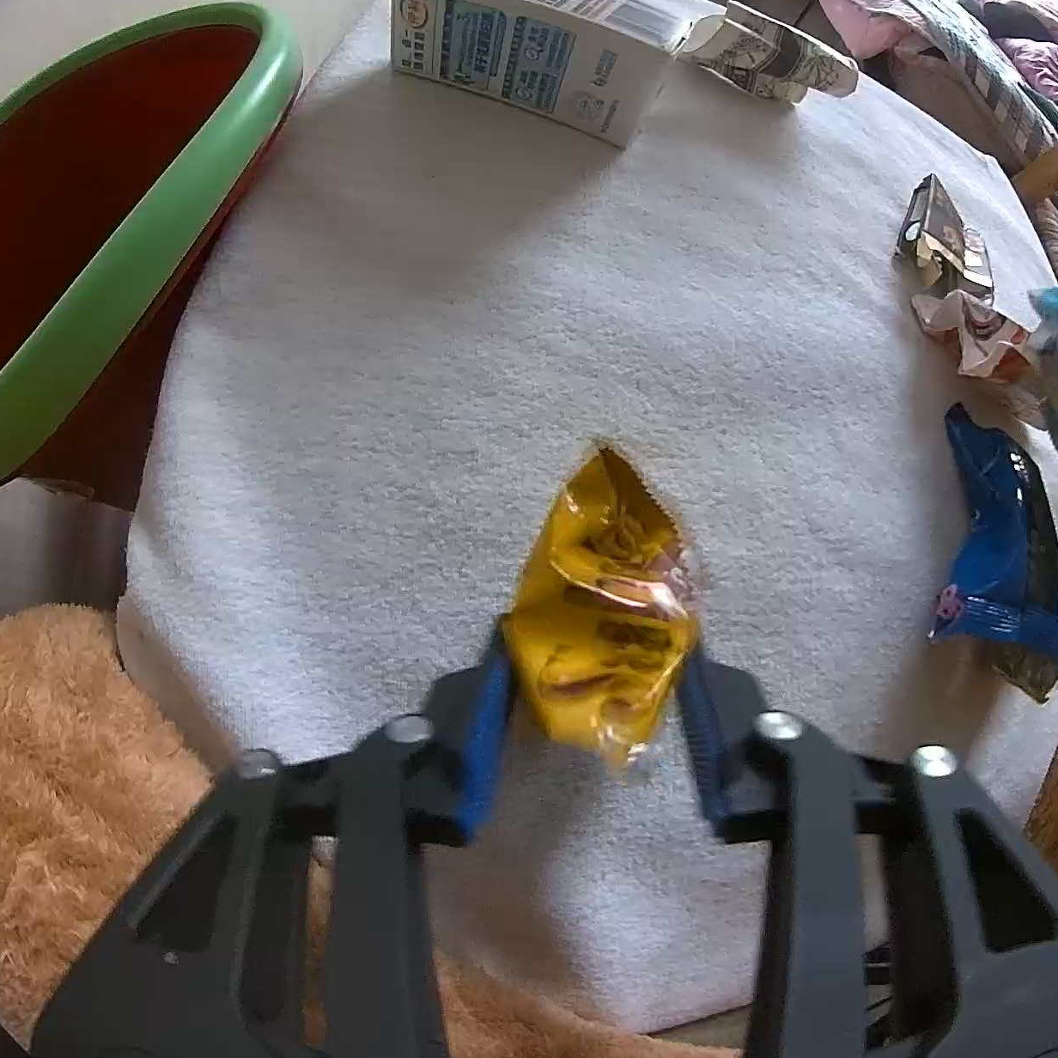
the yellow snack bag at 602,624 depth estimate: 10.2 cm
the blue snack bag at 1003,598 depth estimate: 15.0 cm
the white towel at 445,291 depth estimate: 14.0 cm
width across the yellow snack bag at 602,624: 3.8 cm
